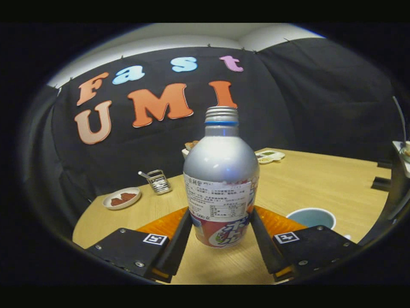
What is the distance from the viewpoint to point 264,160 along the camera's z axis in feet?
1.724

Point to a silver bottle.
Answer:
(221, 171)

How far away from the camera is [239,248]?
172 mm

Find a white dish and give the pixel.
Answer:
(270, 154)

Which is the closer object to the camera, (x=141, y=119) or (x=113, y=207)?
(x=113, y=207)

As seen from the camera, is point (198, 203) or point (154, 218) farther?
point (154, 218)

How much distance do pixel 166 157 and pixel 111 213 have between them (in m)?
0.409

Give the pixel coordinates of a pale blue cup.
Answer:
[311, 217]

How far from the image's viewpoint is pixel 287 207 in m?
0.234

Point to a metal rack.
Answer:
[158,181]

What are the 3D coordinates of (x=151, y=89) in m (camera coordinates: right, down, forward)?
(-0.266, -0.365, 0.585)

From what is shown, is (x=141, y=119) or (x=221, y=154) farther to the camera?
(x=141, y=119)

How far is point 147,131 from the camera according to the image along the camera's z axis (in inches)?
24.66

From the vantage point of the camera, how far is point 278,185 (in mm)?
325

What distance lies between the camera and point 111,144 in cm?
58.7

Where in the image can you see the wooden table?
[324,184]

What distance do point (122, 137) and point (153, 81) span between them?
1.142ft

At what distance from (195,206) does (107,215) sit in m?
0.485

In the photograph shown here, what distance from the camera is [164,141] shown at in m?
0.664

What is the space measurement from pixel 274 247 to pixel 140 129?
0.689 metres

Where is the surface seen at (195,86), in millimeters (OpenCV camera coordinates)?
(-52, -398, 650)

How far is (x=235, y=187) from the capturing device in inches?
3.78
